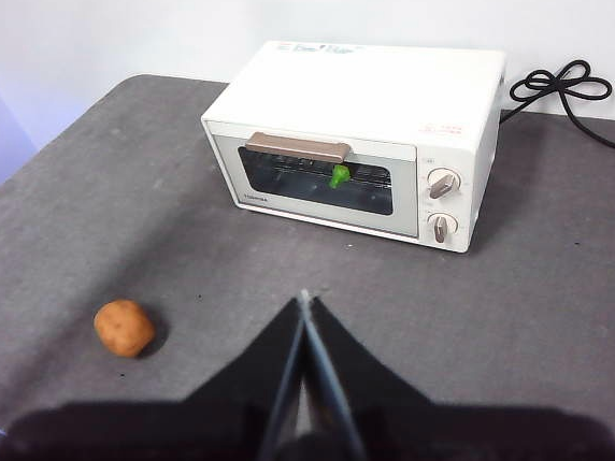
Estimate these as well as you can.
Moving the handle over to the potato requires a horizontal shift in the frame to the left.
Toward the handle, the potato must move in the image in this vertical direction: up.
